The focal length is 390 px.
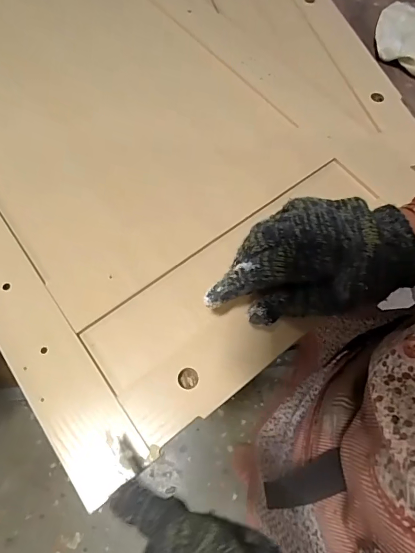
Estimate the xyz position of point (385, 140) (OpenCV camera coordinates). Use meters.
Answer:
(0.186, -0.145, 0.400)

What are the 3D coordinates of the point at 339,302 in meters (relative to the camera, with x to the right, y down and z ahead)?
(0.089, 0.015, 0.267)

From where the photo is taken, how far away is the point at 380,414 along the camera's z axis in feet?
0.78

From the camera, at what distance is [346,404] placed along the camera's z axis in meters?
0.38

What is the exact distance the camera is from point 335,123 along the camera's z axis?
1.324 feet

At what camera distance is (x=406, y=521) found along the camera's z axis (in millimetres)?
217

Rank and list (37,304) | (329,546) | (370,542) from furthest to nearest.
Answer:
(329,546), (37,304), (370,542)

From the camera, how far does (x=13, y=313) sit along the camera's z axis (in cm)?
30.8

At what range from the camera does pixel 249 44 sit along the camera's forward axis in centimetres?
43.8

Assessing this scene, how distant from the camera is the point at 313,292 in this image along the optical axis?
266mm

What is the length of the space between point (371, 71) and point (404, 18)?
0.502ft

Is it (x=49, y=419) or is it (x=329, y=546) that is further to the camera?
(x=329, y=546)

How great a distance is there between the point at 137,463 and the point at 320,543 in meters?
0.23

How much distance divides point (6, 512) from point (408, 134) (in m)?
1.18

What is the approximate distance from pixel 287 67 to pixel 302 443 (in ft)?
1.40

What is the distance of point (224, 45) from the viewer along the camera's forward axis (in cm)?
43.8

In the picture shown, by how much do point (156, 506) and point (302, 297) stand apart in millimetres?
154

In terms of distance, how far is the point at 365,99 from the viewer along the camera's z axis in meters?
0.43

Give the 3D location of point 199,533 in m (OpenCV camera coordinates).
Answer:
(-0.004, 0.132, 0.216)

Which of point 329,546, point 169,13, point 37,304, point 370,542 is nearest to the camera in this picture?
point 370,542

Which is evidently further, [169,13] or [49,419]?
[169,13]

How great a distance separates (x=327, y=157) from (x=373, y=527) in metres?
0.30

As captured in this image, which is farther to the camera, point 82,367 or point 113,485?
point 82,367
